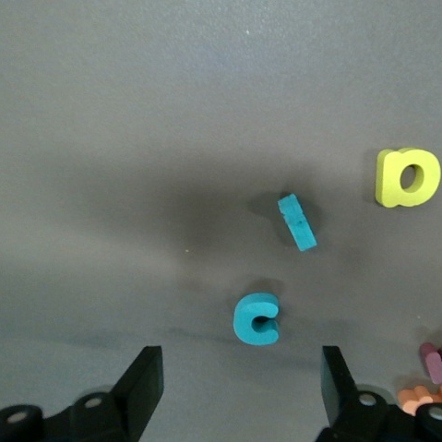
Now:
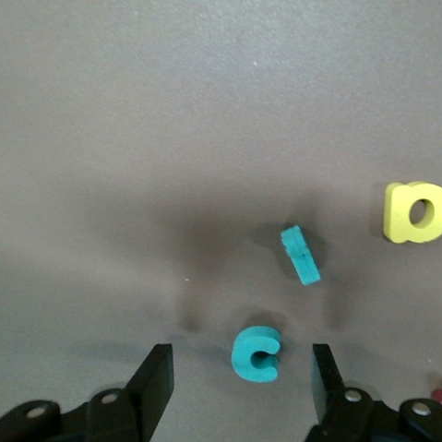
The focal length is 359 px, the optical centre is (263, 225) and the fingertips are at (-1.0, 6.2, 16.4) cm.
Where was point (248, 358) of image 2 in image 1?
[249, 324]
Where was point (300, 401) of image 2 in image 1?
[299, 360]
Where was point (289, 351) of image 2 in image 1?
[287, 314]
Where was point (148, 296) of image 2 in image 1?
[146, 270]
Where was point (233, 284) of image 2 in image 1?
[232, 253]
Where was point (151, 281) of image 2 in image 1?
[150, 254]
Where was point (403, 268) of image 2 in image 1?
[394, 231]
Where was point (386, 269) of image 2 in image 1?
[378, 233]
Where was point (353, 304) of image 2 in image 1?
[348, 268]
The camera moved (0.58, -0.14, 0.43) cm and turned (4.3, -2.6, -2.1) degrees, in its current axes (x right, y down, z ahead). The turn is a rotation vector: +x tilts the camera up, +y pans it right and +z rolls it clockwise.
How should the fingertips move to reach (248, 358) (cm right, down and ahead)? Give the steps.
In image 1: (249, 324)
Lens distortion: small
With the camera's turn undone = (249, 324) rotated by (-4.3, 2.6, 2.1) degrees = (261, 353)
Disparity in x = 261 - 248 = 13 px
Pixels from centre = 261 - 263 = -2 px
Depth = (focal length * move right - pixels from centre * move ahead) / disparity = (359 * 0.58 - (-2) * 0.43) / 13 = (208.22 - (-0.86)) / 13 = 209.08 / 13 = 16.1 cm
Right of the camera = (x - centre x) * depth / focal length = (248 - 263) * 16.1 / 359 = -0.7 cm
Down from the camera = (y - centre y) * depth / focal length = (358 - 225) * 16.1 / 359 = 6.0 cm
Offset = (right, down, depth) - fingertips = (-0.7, 6.0, 16.1) - (-1.0, 6.2, 16.4) = (0.3, -0.2, -0.3) cm
Is that point where the fingertips would close? yes
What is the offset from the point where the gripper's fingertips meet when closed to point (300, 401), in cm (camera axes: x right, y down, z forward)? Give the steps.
In image 1: (299, 360)
Lens distortion: small
With the camera's turn undone = (299, 360) rotated by (-4.3, 2.6, 2.1) degrees = (311, 394)
Disparity in x = 311 - 300 = 11 px
Pixels from centre = 311 - 263 = 48 px
Depth = (focal length * move right - pixels from centre * move ahead) / disparity = (359 * 0.58 - 48 * 0.43) / 11 = (208.22 - 20.64) / 11 = 187.58 / 11 = 17.1 cm
Right of the camera = (x - centre x) * depth / focal length = (300 - 263) * 17.1 / 359 = 1.8 cm
Down from the camera = (y - centre y) * depth / focal length = (401 - 225) * 17.1 / 359 = 8.4 cm
Offset = (right, down, depth) - fingertips = (1.8, 8.4, 17.1) - (-1.0, 6.2, 16.4) = (2.8, 2.2, 0.7) cm
Is that point where the fingertips would close? no
